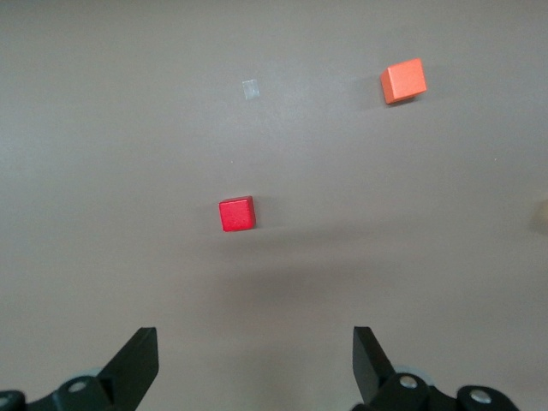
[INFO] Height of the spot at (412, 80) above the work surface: 4 cm
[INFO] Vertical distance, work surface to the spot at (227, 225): 5 cm
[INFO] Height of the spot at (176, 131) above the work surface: 0 cm
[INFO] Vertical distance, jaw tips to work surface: 43 cm
